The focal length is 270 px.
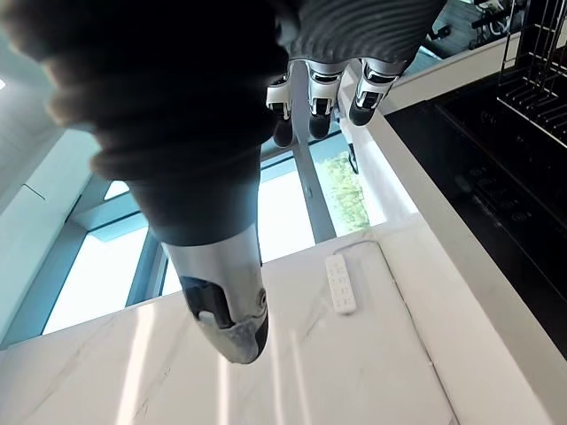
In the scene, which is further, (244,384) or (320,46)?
(244,384)

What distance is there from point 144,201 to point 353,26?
0.244 ft

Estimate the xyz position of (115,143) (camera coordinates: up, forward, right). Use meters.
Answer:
(0.012, 0.042, -0.025)

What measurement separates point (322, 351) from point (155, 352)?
52.9 cm

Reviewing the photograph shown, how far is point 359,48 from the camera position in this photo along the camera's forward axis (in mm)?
84

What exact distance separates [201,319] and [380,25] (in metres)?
0.092

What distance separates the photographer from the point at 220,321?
2.46 inches

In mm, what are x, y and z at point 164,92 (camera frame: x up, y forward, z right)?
(19, 40, -17)

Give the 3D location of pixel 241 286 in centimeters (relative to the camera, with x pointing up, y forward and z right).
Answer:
(-1.5, 6.2, -0.8)

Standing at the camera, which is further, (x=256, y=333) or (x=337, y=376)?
(x=337, y=376)

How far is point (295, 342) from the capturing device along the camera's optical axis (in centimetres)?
69.9

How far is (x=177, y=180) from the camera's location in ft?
0.152

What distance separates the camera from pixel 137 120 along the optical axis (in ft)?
0.132

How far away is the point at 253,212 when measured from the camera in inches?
2.22

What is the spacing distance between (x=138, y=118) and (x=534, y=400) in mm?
233

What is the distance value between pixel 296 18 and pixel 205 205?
48mm

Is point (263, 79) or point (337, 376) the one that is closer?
point (263, 79)

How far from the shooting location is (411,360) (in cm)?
56.1

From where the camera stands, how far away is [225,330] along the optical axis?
64 mm

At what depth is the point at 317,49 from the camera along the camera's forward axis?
83 millimetres

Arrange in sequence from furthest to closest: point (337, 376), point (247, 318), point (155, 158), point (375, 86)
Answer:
point (337, 376) → point (375, 86) → point (247, 318) → point (155, 158)

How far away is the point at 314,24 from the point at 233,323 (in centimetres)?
8.3

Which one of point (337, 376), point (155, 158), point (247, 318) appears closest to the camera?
point (155, 158)
